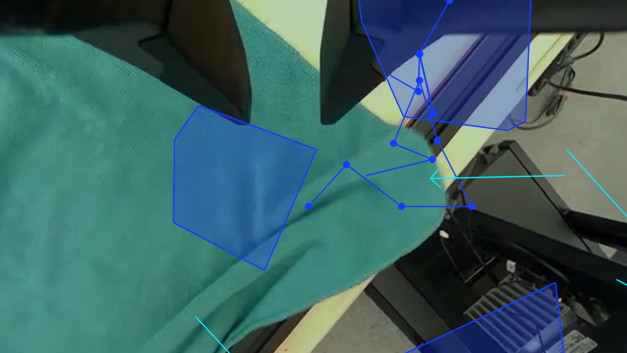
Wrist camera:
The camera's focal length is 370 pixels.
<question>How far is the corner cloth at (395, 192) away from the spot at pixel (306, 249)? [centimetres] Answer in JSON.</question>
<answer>{"result_cm": 6.2}</answer>
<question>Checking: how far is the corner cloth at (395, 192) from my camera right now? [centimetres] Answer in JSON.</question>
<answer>{"result_cm": 21.5}</answer>
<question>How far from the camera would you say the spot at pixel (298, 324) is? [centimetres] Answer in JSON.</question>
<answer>{"result_cm": 22.4}</answer>
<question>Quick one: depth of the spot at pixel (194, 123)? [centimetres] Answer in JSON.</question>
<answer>{"result_cm": 21.0}</answer>
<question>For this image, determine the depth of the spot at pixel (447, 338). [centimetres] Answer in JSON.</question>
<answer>{"result_cm": 101.2}</answer>
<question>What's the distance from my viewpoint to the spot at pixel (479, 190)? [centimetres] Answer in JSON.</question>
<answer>{"result_cm": 100.4}</answer>
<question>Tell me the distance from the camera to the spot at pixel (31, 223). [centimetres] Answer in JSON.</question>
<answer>{"result_cm": 21.0}</answer>
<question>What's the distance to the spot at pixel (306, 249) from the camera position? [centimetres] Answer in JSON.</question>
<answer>{"result_cm": 21.8}</answer>
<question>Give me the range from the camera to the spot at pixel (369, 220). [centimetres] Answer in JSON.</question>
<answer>{"result_cm": 21.5}</answer>
